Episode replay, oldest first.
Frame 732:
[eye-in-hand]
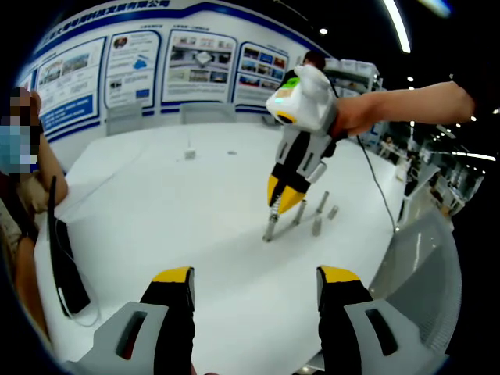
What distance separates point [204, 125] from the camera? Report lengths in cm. About 101.9 centimetres.
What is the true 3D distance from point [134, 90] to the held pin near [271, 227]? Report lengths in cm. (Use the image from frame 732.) I get 217.4 centimetres.
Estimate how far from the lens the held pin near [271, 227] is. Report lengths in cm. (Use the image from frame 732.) It's about 26.7 centimetres away.
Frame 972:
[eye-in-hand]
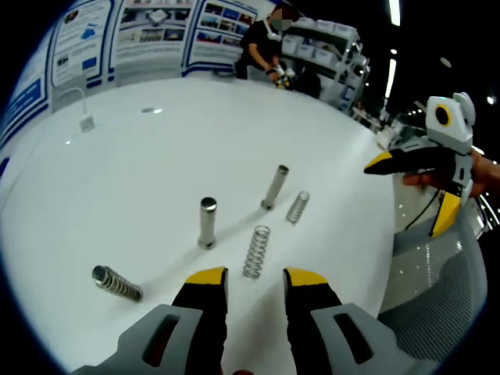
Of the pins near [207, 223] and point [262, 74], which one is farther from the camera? Point [262, 74] is further.
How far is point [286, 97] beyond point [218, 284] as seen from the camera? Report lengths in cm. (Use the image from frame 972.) I'd say 78.4 centimetres.
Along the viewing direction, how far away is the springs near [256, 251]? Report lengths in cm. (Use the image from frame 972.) Approximately 15.3 centimetres.
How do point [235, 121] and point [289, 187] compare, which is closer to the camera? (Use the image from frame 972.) Looks like point [289, 187].
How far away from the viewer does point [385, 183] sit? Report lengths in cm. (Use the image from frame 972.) Somewhere near 38.0 centimetres.
